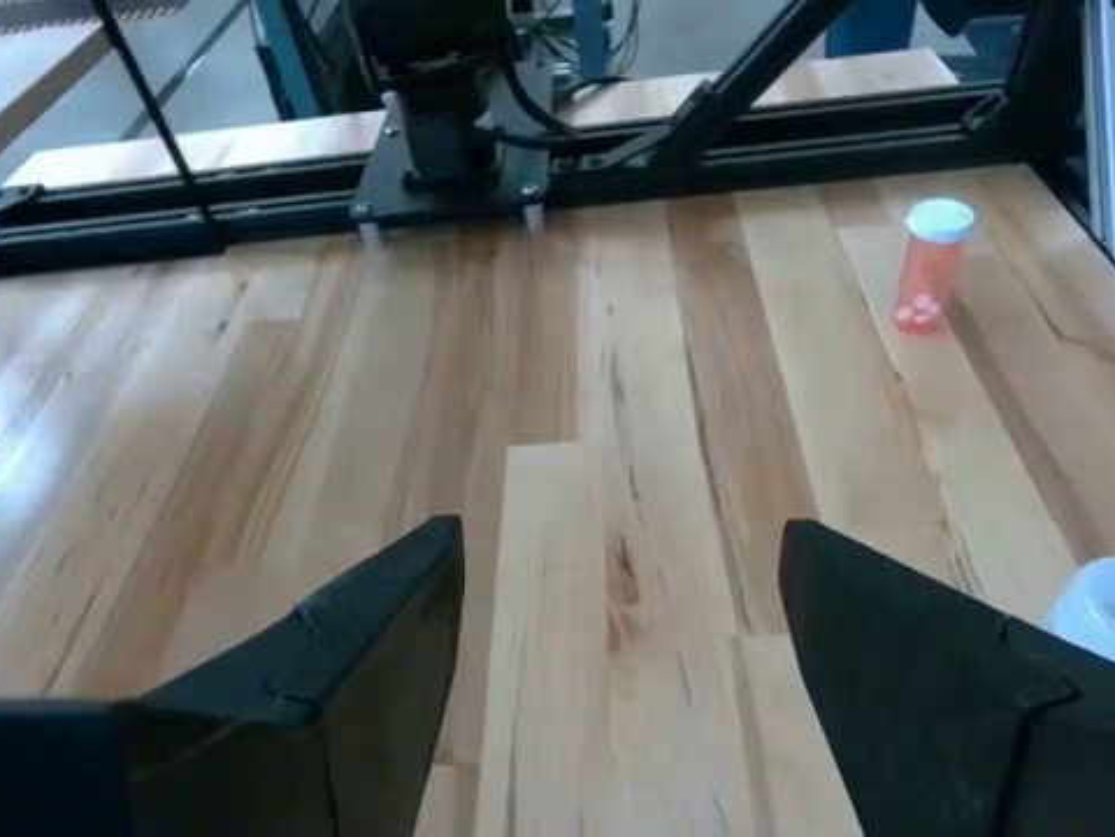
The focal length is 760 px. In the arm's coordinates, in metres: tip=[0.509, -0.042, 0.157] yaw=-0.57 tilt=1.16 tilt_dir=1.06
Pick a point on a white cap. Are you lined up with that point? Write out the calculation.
White cap: pixel (939, 222)
Where the gripper would land if lowered straight down: below the image
Error right in the image ≈ 0.148 m
Error up in the image ≈ 0.249 m
Image right, in the arm's axes = (cos(yaw), sin(yaw)) = (cos(-0.57), sin(-0.57)) = (0.842, -0.540)
Image up, in the arm's axes = (-sin(yaw), cos(yaw)) = (0.540, 0.842)
Move = error right × image right + error up × image up = 0.148 × (0.842, -0.540) + 0.249 × (0.540, 0.842) = (0.259, 0.130) m
New position = tip + move = (0.509, -0.042) + (0.259, 0.130) = (0.768, 0.088) m
Length of the move = √(0.259² + 0.130²) = 0.290 m
Lined up (within 0.02 m)? 0.290 ≥ 0.02, so no
